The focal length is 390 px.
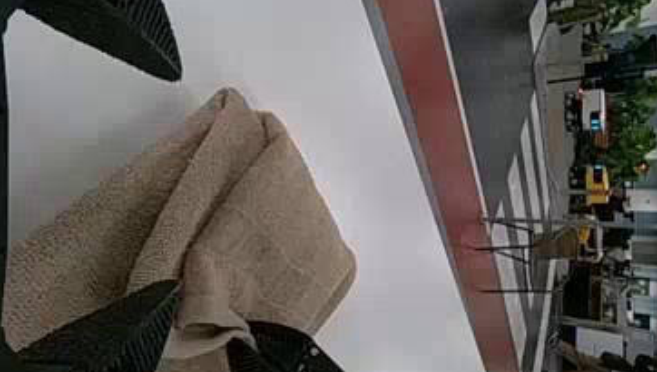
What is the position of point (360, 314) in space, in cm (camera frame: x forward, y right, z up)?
(43.8, 3.6, -14.4)

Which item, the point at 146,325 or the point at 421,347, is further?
the point at 421,347

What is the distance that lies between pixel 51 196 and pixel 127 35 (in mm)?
109

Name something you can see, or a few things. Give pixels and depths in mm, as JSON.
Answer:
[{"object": "chair", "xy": [556, 244], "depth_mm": 3149}]

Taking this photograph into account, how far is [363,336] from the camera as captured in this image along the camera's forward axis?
44.3cm

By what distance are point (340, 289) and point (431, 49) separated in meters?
2.668

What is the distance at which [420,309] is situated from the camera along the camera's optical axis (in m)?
0.560

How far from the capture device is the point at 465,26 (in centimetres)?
322.5

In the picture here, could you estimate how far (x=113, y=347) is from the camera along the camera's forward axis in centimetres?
13.3

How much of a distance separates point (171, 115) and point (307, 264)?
0.151 metres

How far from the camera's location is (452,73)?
3008mm

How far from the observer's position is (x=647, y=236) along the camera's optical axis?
7.027 m

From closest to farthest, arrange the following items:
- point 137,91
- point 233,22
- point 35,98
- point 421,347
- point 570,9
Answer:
point 35,98, point 137,91, point 233,22, point 421,347, point 570,9

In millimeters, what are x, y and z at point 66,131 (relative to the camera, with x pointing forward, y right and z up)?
(211, -140, 29)

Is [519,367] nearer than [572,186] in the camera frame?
Yes

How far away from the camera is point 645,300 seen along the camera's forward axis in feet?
23.207

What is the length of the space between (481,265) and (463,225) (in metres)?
0.579

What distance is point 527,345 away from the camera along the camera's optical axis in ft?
15.563
